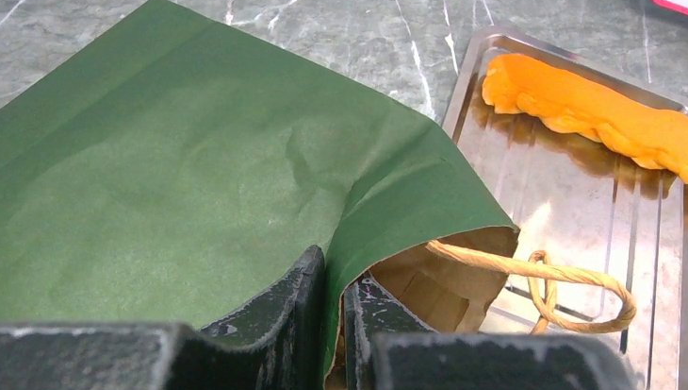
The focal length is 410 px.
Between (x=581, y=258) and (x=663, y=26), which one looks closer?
(x=581, y=258)

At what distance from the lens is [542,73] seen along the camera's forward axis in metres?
0.372

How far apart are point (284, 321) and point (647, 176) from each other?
0.428 m

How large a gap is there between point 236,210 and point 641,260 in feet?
1.120

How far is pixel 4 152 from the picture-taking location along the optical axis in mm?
268

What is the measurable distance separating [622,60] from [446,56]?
0.661 feet

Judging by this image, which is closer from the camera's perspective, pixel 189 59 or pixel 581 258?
pixel 189 59

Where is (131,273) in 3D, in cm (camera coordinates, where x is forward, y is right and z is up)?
(24.1, -12.7, -4.7)

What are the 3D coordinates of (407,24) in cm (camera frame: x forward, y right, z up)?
(42.1, 6.5, 17.5)

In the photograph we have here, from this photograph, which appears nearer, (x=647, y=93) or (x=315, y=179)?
(x=315, y=179)

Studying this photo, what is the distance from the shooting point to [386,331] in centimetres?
7.4

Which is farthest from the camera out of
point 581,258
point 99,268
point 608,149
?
point 608,149

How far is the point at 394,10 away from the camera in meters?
0.426

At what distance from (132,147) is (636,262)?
1.343ft

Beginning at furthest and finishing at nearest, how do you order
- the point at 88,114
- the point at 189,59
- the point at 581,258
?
the point at 581,258, the point at 189,59, the point at 88,114

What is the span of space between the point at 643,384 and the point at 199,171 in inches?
14.39

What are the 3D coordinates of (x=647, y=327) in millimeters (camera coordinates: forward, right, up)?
(321, 247, -107)

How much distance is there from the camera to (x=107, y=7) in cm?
38.5

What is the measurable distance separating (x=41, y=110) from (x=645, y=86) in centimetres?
53.5

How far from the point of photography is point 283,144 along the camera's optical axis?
0.902 feet

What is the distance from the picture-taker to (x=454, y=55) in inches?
16.21

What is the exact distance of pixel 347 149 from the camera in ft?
0.877

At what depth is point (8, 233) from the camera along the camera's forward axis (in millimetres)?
244
